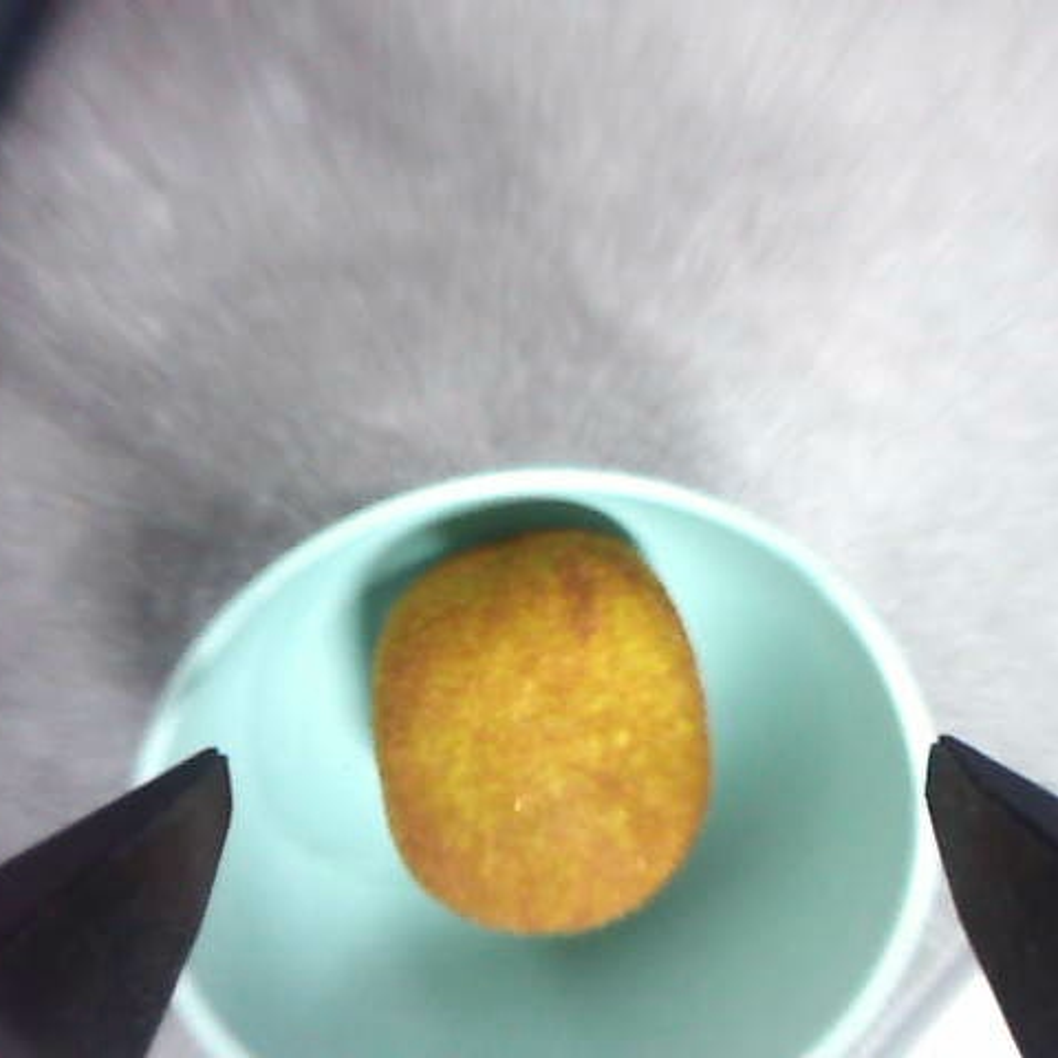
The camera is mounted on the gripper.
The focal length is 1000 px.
the golden-brown fruit - width: 5.6 cm.
